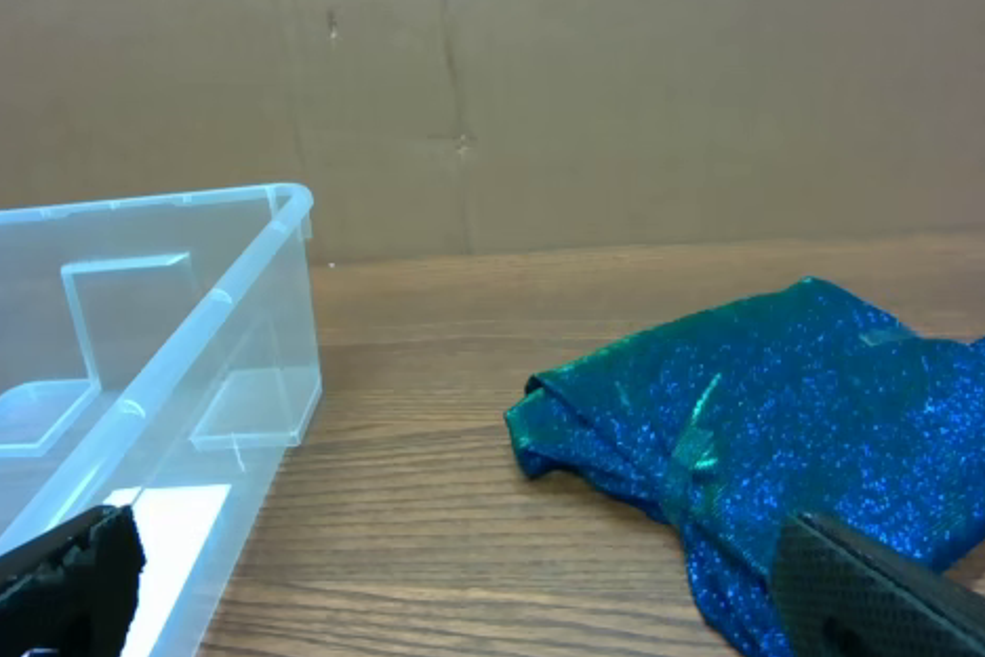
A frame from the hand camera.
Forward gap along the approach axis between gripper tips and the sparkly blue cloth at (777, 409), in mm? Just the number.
208
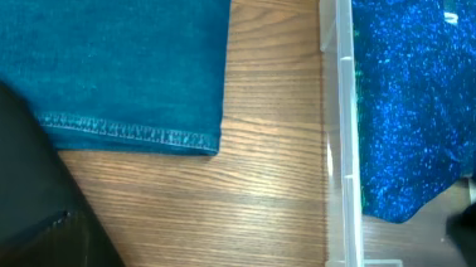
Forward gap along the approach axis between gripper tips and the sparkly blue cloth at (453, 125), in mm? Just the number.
247
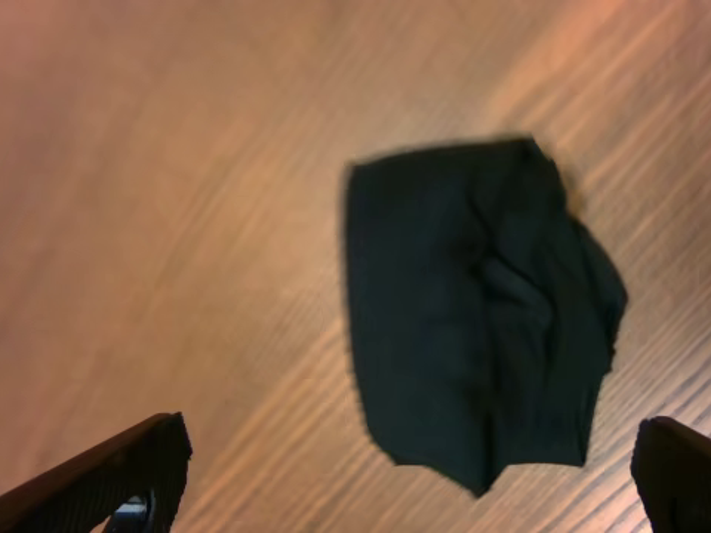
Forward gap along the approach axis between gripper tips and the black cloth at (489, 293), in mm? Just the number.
162
